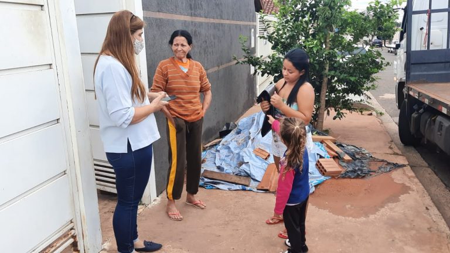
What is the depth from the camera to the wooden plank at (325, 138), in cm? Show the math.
Edge pixels: (312, 138), (336, 139)
Real size across the line of sight ≈ 38.0 cm
Size in the image = √((336 - 312)² + (139 - 138)²) = 24 px
Focal length ≈ 360 px
Depth = focal length · real size / size in the image = 360 · 38.0 / 24 = 570.0 cm
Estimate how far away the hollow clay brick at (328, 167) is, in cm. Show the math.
Edge pixels: (316, 167), (342, 167)
Real size across the line of sight ≈ 33.7 cm
Size in the image = 342 - 316 = 26 px
Depth = focal length · real size / size in the image = 360 · 33.7 / 26 = 466.6 cm
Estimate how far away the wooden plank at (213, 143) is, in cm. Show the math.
Edge pixels: (203, 147), (222, 138)
Real size across the line of sight ≈ 33.9 cm
Size in the image = √((222 - 203)² + (147 - 138)²) = 21 px
Depth = focal length · real size / size in the image = 360 · 33.9 / 21 = 581.1 cm
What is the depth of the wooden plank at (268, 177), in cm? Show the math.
Edge pixels: (274, 163), (265, 191)
Real size across the line of sight ≈ 36.1 cm
Size in the image = √((274 - 265)² + (191 - 163)²) = 29 px
Depth = focal length · real size / size in the image = 360 · 36.1 / 29 = 448.1 cm
